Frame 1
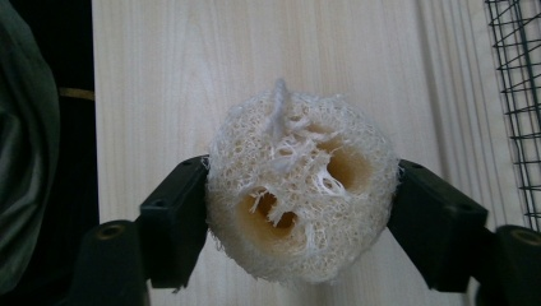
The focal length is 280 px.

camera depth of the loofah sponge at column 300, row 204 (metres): 0.08
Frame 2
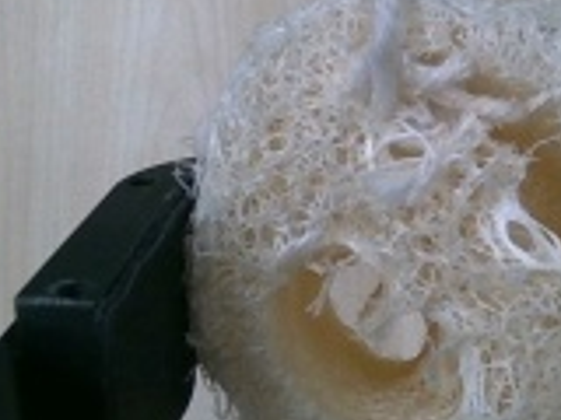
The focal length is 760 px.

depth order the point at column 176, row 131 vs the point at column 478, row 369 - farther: point at column 176, row 131
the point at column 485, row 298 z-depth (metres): 0.07
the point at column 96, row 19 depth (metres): 0.26
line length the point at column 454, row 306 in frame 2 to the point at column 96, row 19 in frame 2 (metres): 0.22
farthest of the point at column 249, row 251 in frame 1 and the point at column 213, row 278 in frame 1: point at column 213, row 278 in frame 1
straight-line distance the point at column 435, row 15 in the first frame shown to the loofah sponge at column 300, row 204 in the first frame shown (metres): 0.16
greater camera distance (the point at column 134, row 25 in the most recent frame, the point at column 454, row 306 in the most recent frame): point at column 134, row 25 in the most recent frame
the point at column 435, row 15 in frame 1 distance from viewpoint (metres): 0.16
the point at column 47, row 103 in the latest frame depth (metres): 0.26
